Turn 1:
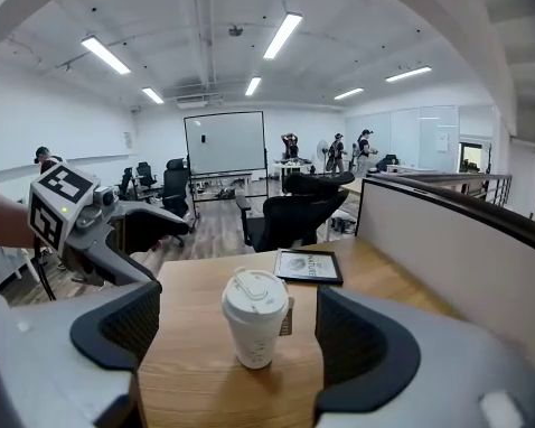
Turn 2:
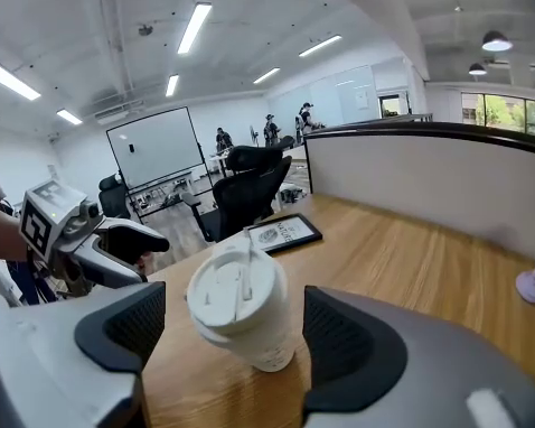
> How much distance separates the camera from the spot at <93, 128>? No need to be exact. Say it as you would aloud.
Two hundred eighty-five centimetres.
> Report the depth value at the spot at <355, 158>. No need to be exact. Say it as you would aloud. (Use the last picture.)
Fifty-five centimetres.
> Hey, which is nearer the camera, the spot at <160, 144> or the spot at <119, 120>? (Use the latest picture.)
The spot at <160, 144>.
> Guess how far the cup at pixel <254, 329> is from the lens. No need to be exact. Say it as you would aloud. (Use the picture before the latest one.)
Eighteen centimetres.
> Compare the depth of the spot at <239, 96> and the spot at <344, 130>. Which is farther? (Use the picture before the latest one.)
The spot at <344, 130>.
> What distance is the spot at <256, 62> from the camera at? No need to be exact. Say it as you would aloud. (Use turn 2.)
Four hundred seven centimetres.
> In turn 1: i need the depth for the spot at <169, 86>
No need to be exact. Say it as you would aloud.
Three hundred fifty-seven centimetres.
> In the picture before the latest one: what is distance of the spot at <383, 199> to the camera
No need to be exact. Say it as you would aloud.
Fifty-nine centimetres.
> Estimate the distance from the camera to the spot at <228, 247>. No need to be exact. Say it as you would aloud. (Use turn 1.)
Two hundred one centimetres.
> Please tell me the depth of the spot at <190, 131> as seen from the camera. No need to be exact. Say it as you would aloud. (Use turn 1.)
Two hundred fifteen centimetres.
